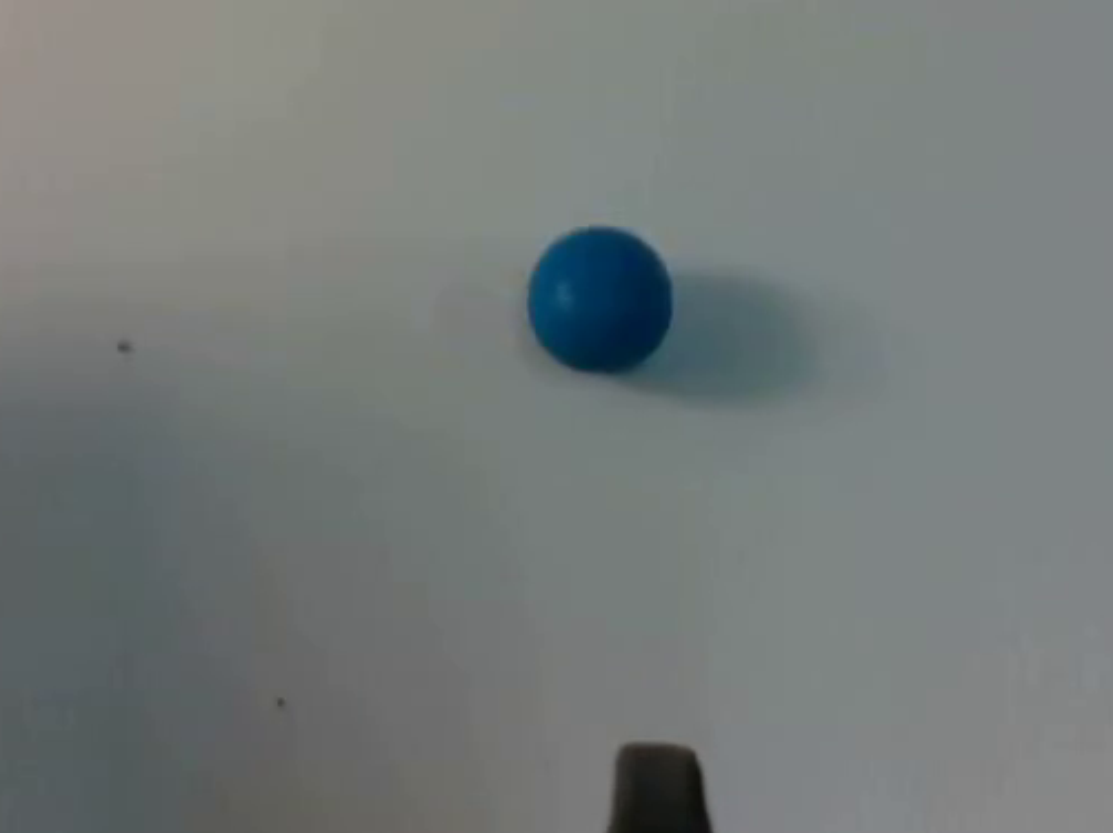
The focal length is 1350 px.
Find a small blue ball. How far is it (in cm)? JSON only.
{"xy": [603, 289], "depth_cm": 37.5}
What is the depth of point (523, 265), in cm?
42.4
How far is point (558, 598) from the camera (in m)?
0.387
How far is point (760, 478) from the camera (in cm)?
40.0
